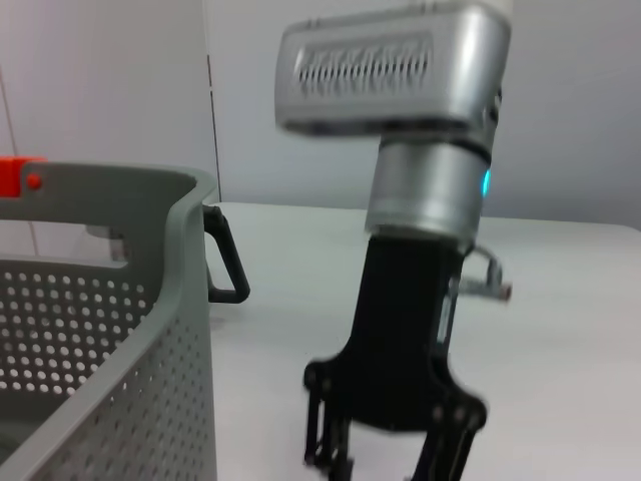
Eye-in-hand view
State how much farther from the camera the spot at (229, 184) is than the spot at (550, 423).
Around 50.2 cm.

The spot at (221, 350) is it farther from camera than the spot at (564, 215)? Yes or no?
No.

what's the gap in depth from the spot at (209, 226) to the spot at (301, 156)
Around 36.4 cm.

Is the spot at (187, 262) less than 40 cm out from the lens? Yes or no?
Yes.

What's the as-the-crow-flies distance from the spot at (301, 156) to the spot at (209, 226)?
Around 38.8 cm.

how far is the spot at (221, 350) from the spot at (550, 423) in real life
Around 26.1 cm.

